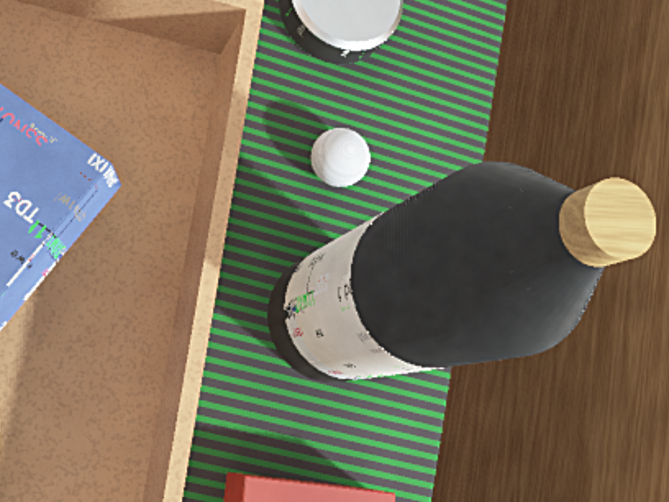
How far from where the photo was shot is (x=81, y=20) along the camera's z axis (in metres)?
0.60

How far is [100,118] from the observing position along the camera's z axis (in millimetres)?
588

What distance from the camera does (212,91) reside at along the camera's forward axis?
61.9 cm

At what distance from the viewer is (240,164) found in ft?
2.03

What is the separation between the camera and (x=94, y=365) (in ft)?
1.83

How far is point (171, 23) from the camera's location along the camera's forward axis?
0.59 metres

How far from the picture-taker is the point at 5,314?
0.47 metres
